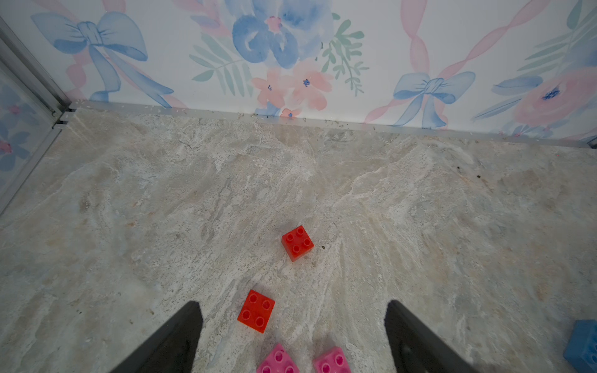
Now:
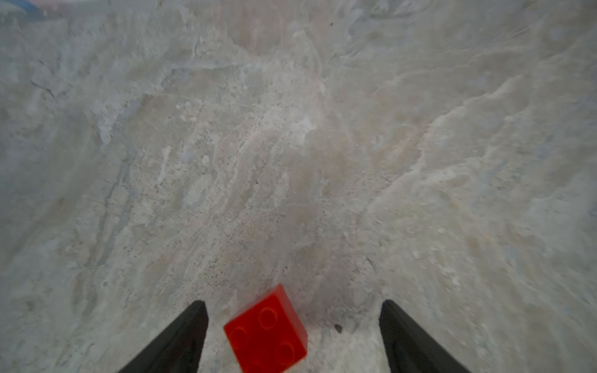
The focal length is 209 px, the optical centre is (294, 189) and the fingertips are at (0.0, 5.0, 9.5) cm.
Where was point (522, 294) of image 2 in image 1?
[388, 237]
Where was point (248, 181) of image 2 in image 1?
[285, 191]
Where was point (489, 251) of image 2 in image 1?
[376, 222]
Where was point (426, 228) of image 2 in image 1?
[354, 213]
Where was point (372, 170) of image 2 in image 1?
[334, 192]
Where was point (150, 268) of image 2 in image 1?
[241, 222]
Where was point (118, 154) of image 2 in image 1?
[224, 176]
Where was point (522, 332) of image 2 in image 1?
[388, 249]
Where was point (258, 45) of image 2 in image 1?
[288, 142]
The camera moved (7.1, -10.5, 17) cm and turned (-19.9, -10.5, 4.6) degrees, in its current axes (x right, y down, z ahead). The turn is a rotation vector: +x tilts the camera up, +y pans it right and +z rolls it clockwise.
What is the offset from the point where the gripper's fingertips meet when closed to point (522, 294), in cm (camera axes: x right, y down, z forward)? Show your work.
In image 1: (388, 237)
Lens distortion: small
Corrected for the turn = (388, 237) rotated by (19.9, 10.5, -4.6) degrees = (438, 154)
Parallax in y = 154 - 294 = -140 px
Pixels from centre = 154 - 189 = -35 px
Depth = (focal length × move down - pixels from centre × move ahead) / parallax = (209 × (-10.5) - (-35) × 17) / (-140) = (-2194.5 - (-595)) / (-140) = -1599.5 / (-140) = 11.4 cm
Right of the camera ≈ 12.5 cm
Down from the camera ≈ 5.3 cm
Offset = (right, down, depth) - fingertips = (12.5, 5.3, 11.4) - (0.0, 5.0, 9.5) = (12.5, 0.3, 1.9) cm
Would the fingertips close on that exact spot? no
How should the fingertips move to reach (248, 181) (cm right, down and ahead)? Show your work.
In image 1: (285, 191)
Lens distortion: small
Corrected for the turn = (285, 191) rotated by (19.9, 10.5, -4.6) degrees = (322, 114)
Parallax in x = 322 - 248 = 74 px
Pixels from centre = 322 - 294 = 28 px
Depth = (focal length × move right - pixels from centre × move ahead) / parallax = (209 × 7.1 - 28 × 17) / 74 = (1483.9 - 476) / 74 = 1007.9 / 74 = 13.6 cm
Right of the camera = (x - centre x) × depth / focal length = (248 - 294) × 13.6 / 209 = -3.0 cm
Down from the camera = (y - centre y) × depth / focal length = (181 - 189) × 13.6 / 209 = -0.5 cm
Offset = (right, down, depth) - fingertips = (-3.0, -0.5, 13.6) - (0.0, 5.0, 9.5) = (-3.0, -5.5, 4.1) cm
Would the fingertips close on that exact spot? no
